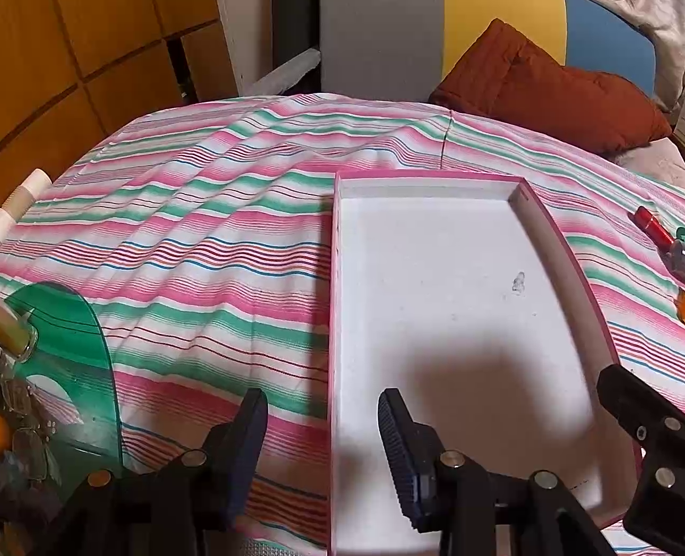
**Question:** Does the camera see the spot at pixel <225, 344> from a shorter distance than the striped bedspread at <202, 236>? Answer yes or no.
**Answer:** yes

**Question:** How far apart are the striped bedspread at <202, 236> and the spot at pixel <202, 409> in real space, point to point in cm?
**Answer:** around 17.1 cm

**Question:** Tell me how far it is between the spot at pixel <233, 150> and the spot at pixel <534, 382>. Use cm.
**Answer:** around 41.1 cm

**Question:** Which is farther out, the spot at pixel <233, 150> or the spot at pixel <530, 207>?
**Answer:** the spot at pixel <233, 150>

